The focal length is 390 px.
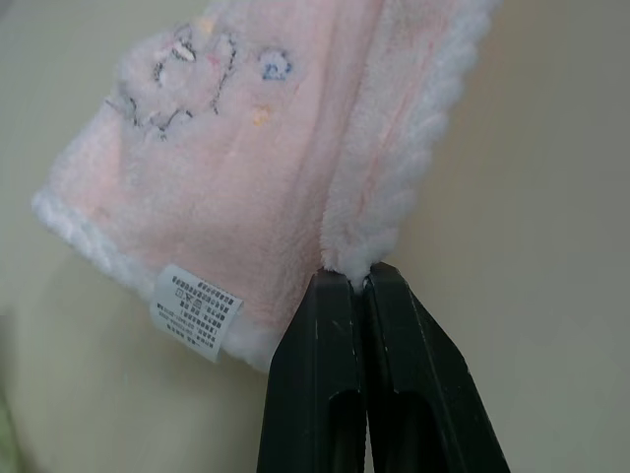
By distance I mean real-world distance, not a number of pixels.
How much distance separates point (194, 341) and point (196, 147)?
65 millimetres

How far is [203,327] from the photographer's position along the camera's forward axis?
0.333 feet

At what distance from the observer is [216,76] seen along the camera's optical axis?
0.138 metres

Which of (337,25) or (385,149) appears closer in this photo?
(385,149)

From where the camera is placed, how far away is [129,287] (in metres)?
0.123

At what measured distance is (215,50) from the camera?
14.2 cm

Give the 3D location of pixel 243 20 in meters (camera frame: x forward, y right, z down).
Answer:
(0.142, -0.026, -0.080)

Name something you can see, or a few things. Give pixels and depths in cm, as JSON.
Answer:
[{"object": "white label", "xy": [197, 310], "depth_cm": 10.4}]

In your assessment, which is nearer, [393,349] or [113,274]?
[393,349]

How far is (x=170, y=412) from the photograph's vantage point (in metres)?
0.127

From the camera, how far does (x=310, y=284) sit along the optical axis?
0.254ft

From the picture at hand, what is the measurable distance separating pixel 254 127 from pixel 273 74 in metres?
0.020

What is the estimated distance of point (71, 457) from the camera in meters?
0.154

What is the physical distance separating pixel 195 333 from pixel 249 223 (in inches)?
1.33

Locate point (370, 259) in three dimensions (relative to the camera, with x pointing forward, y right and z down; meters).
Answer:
(0.081, 0.012, 0.005)

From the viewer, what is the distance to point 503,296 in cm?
9.6

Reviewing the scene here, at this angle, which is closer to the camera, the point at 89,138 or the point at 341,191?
the point at 341,191

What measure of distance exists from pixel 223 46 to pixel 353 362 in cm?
12.7
